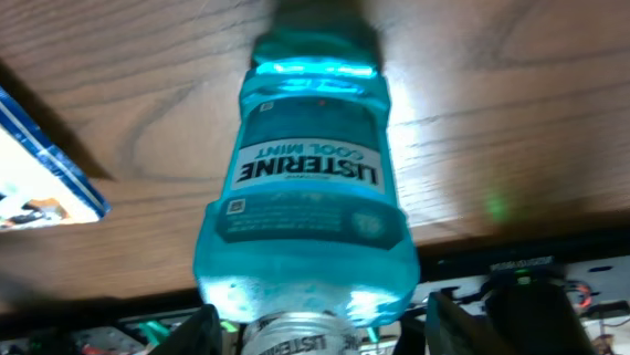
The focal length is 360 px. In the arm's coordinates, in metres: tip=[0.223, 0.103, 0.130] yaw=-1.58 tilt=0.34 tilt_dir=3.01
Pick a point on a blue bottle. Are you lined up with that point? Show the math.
Blue bottle: at (305, 247)
Where the gripper would land: (312, 329)
Offset right in the image ≈ -0.003 m
Offset up in the image ≈ 0.010 m
Image right, in the arm's axes = (cos(yaw), sin(yaw)) = (cos(-1.58), sin(-1.58)) = (-0.009, -1.000)
Image up, in the arm's axes = (-sin(yaw), cos(yaw)) = (1.000, -0.009)
Move = offset right × image right + offset up × image up = -0.003 × (-0.009, -1.000) + 0.010 × (1.000, -0.009) = (0.010, 0.003) m
Goal = tip + move = (0.223, 0.103) + (0.010, 0.003) = (0.233, 0.106) m
Distance to move = √(0.010² + 0.003²) = 0.010 m
Lined up (within 0.02 m)? 0.010 < 0.02, so yes
